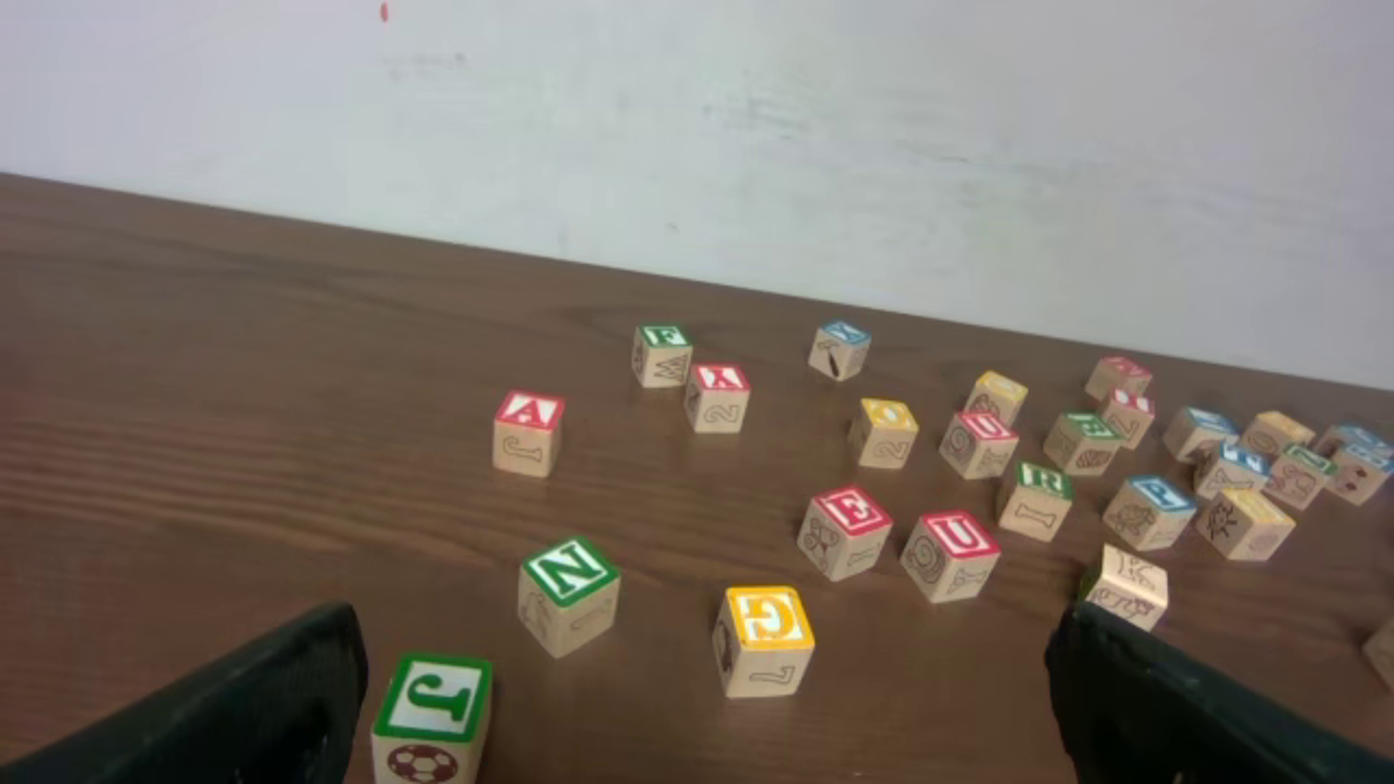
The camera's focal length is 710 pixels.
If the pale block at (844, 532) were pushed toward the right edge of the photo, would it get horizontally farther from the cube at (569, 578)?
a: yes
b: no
a
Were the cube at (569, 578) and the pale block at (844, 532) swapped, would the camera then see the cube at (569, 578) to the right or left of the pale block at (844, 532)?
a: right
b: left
a
